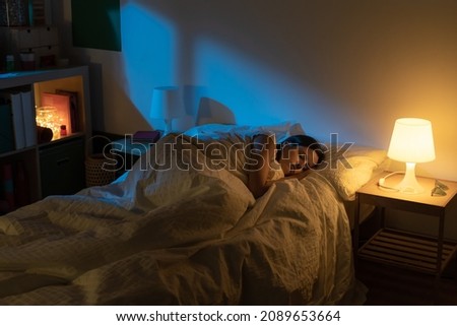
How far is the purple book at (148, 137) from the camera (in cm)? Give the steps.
Endpoints: (132, 137), (160, 136)
Actual size: about 17.8 cm
Size in pixels = sqrt((160 - 132)^2 + (137 - 136)^2) = 28 px
Focal length: about 610 px
Distance = focal length * actual size / size in pixels = 610 * 17.8 / 28 = 387.8 cm
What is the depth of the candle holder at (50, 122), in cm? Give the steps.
Endpoints: (50, 106), (50, 140)
Actual size: about 22.9 cm
Size in pixels = 140 - 106 = 34 px
Distance = focal length * actual size / size in pixels = 610 * 22.9 / 34 = 410.9 cm
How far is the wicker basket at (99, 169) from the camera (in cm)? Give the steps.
Endpoints: (100, 154), (100, 185)
Actual size: about 20.6 cm
Size in pixels = 185 - 154 = 31 px
Distance = focal length * actual size / size in pixels = 610 * 20.6 / 31 = 405.4 cm
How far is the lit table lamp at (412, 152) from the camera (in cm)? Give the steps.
Endpoints: (411, 117), (411, 192)
Actual size: about 34.7 cm
Size in pixels = 192 - 117 = 75 px
Distance = focal length * actual size / size in pixels = 610 * 34.7 / 75 = 282.2 cm
